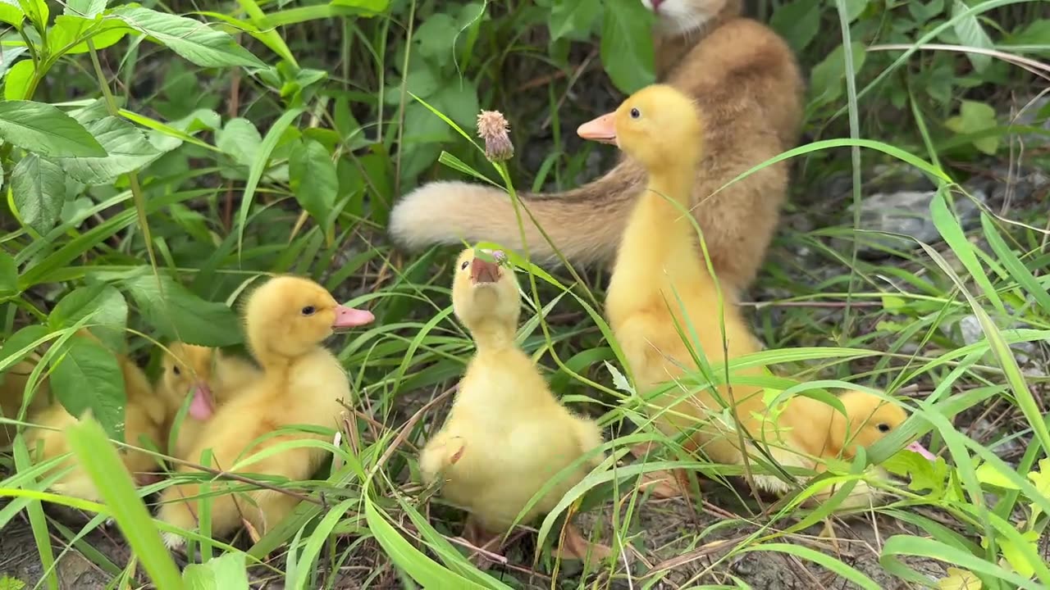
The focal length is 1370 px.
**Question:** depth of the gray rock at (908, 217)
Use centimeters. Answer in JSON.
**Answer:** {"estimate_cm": 76.2}

